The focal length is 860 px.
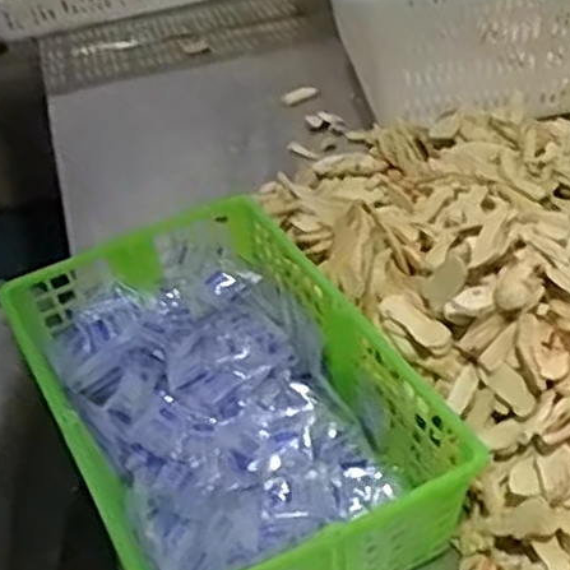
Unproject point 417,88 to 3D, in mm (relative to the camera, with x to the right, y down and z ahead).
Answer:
(150, -221, 977)

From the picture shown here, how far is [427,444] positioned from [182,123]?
2.407ft

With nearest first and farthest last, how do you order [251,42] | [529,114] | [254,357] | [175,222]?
1. [254,357]
2. [175,222]
3. [529,114]
4. [251,42]

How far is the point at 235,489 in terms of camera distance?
0.61 meters

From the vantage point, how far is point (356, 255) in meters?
0.71

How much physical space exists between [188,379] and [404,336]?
0.18 meters

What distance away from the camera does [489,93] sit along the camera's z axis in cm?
97.3

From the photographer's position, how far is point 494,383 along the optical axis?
567mm

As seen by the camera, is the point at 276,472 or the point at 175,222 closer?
the point at 276,472

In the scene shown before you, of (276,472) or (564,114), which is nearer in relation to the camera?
(276,472)

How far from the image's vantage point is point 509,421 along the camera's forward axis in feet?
1.81

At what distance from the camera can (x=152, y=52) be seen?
1.28 meters

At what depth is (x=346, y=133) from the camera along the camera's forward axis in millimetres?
1056

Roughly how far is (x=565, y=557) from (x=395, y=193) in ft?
1.24

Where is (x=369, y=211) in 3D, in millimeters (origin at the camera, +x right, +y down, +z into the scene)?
(73, -64, 750)

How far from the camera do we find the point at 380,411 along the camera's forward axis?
2.049 ft

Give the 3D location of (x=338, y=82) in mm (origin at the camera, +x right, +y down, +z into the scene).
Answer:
(71, -264, 1145)

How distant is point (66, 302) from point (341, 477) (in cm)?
28.6

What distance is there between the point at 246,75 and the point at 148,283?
54.2 cm

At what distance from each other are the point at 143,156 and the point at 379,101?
13.74 inches

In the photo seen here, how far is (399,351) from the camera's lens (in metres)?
0.63

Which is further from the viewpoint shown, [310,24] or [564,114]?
[310,24]

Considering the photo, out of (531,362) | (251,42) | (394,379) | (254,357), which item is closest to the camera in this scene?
(531,362)
